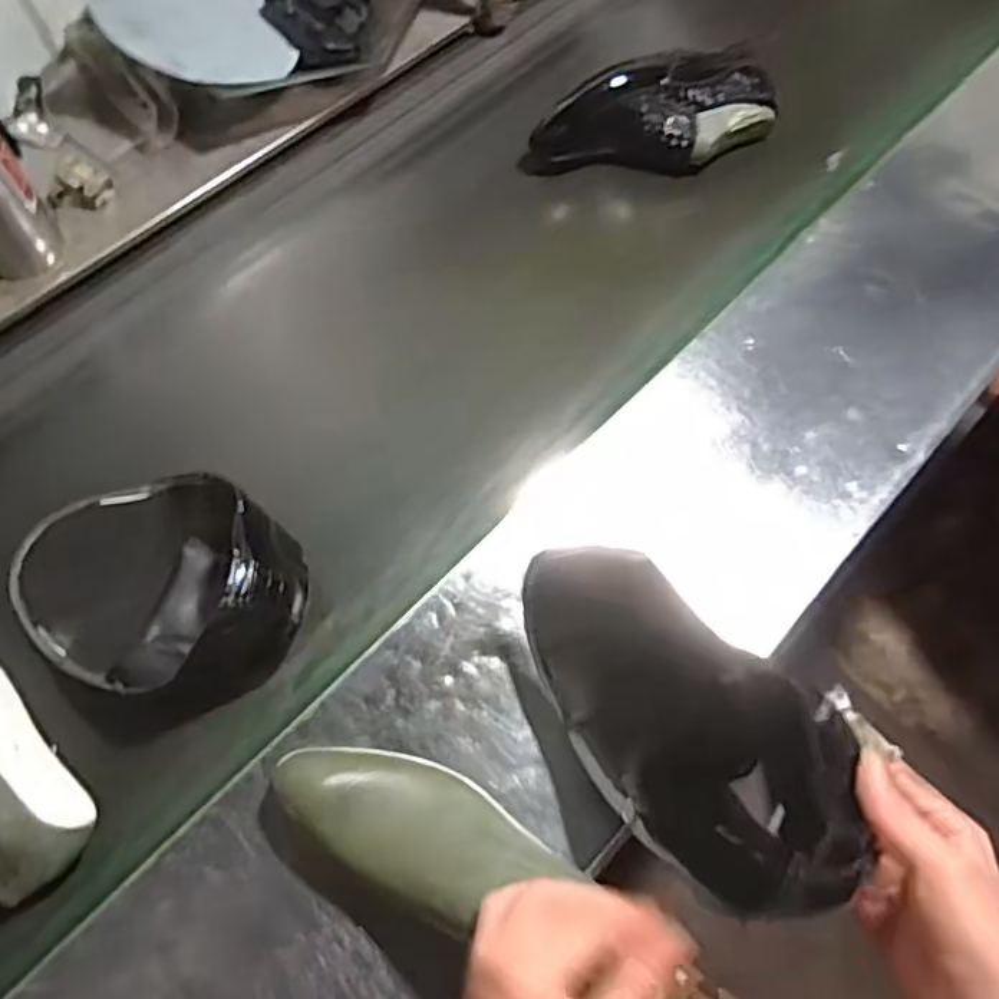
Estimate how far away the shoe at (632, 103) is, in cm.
86.9
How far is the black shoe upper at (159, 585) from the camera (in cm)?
61.7
